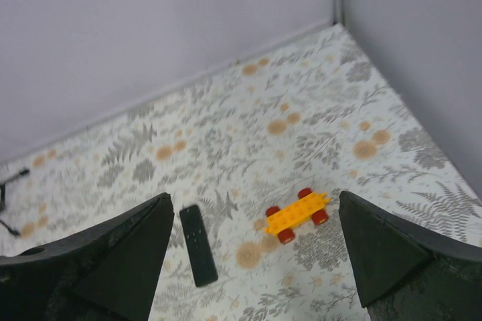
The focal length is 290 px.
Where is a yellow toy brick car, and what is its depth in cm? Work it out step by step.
Position in the image: (306, 208)
Opposite edges: (266, 232), (327, 198)
Apparent size = sqrt((327 - 266)**2 + (232 - 198)**2) = 70 px
True size ~ 11.6 cm
Distance = focal length * true size / apparent size = 290 * 11.6 / 70 = 48.1 cm
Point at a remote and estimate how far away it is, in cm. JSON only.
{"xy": [203, 270], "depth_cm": 49.2}
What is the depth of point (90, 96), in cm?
73.0
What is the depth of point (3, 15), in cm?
54.5
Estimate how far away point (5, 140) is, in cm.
76.2
